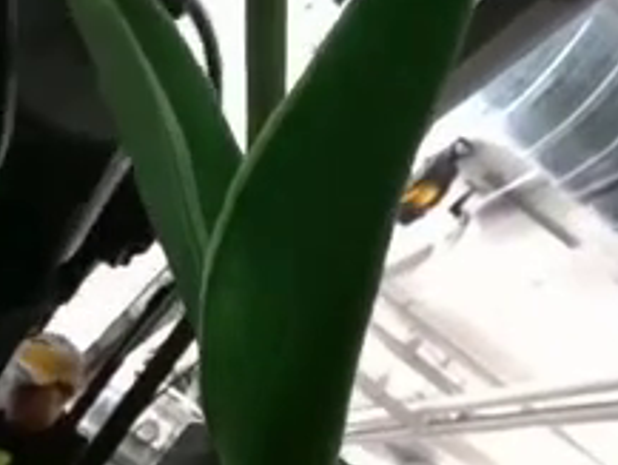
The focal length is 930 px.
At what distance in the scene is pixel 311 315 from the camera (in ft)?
0.261

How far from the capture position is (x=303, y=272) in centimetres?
7.9

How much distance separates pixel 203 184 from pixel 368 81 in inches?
0.90

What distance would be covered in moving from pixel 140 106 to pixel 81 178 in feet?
0.466

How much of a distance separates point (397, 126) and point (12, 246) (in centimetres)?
19.5

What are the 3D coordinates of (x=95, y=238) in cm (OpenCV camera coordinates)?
(-7.0, 0.2, 29.5)

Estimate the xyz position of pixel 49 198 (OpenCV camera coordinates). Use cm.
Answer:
(-6.9, -0.9, 23.9)

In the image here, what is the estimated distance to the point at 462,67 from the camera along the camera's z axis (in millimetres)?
1901

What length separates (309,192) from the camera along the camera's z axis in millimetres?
78

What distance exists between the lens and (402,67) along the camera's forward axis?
0.253 feet

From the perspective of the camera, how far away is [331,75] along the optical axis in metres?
0.077

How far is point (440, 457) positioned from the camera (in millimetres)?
5144

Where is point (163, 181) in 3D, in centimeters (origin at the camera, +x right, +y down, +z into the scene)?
(-1.6, -0.5, 9.7)

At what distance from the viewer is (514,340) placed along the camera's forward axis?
4.250 m

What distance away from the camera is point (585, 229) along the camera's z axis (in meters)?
3.436
